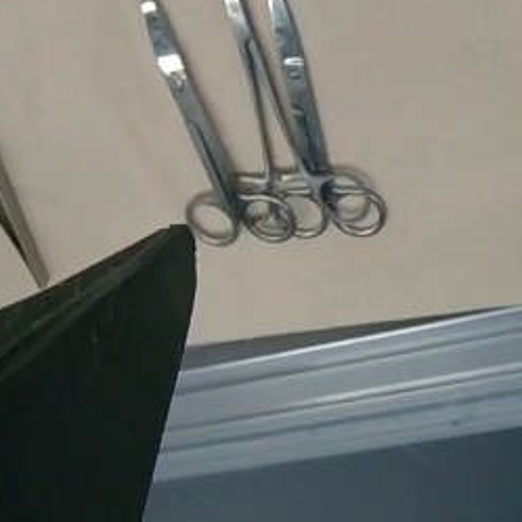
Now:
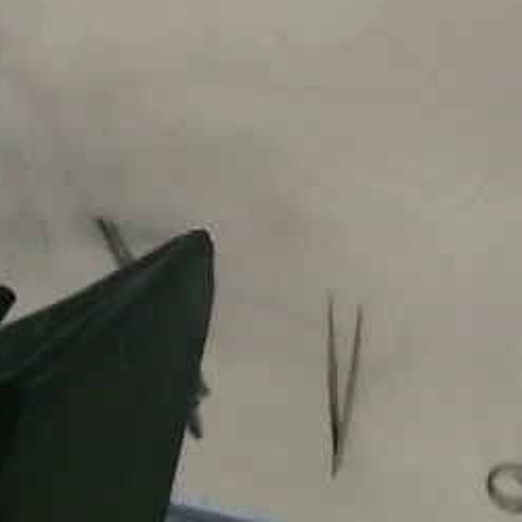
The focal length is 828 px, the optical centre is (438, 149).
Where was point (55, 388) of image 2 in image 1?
on the gripper
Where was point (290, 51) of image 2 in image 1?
out of view
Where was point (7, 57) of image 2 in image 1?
out of view
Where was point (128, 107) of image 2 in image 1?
out of view
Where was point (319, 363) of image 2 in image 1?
out of view
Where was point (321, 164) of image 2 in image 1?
out of view
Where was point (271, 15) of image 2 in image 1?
out of view
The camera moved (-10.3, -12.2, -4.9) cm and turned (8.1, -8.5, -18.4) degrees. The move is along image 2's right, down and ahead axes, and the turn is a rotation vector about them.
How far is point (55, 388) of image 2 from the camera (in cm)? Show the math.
In image 1: it moves with the camera, so can't triangulate
Depth by eye ≈ 8.7 cm
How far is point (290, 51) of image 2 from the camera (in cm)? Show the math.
In image 1: out of view, so can't triangulate
Depth by eye ≈ 39.1 cm
